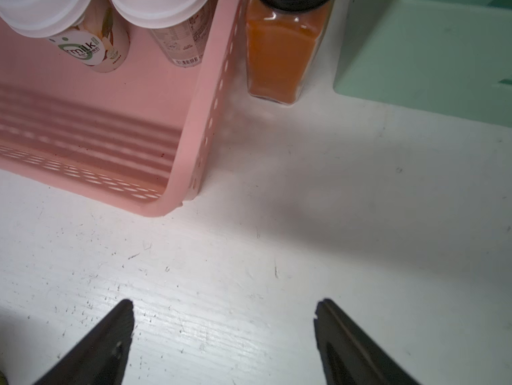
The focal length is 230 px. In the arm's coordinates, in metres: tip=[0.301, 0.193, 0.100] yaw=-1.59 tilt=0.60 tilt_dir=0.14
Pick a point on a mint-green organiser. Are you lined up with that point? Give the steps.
Mint-green organiser: pixel (441, 51)
Spot straight below the gripper: (236, 263)
Offset right in the picture ~ 0.117 m
Offset up in the picture ~ 0.122 m
Picture right, in the arm's axes = (cos(yaw), sin(yaw)) = (cos(-1.59), sin(-1.59)) = (-0.019, -1.000)
Picture up, in the arm's axes = (-sin(yaw), cos(yaw)) = (1.000, -0.019)
Move = offset right * picture right + offset up * picture up = 0.117 * (-0.019, -1.000) + 0.122 * (1.000, -0.019) = (0.120, -0.119) m
Goal = tip + move = (0.301, 0.193) + (0.120, -0.119) = (0.421, 0.074) m
Distance to move = sqrt(0.120**2 + (-0.119)**2) = 0.169 m
Lined up (within 0.02 m)? 0.169 >= 0.02, so no
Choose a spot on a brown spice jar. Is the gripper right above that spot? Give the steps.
Brown spice jar: pixel (285, 44)
Spot straight below the gripper: (236, 263)
Offset right in the picture ~ 0.031 m
Offset up in the picture ~ 0.126 m
Picture right, in the arm's axes = (cos(yaw), sin(yaw)) = (cos(-1.59), sin(-1.59)) = (-0.019, -1.000)
Picture up, in the arm's axes = (-sin(yaw), cos(yaw)) = (1.000, -0.019)
Move = offset right * picture right + offset up * picture up = 0.031 * (-0.019, -1.000) + 0.126 * (1.000, -0.019) = (0.125, -0.033) m
Goal = tip + move = (0.301, 0.193) + (0.125, -0.033) = (0.426, 0.160) m
Distance to move = sqrt(0.125**2 + (-0.033)**2) = 0.129 m
Lined up (within 0.02 m)? 0.129 >= 0.02, so no
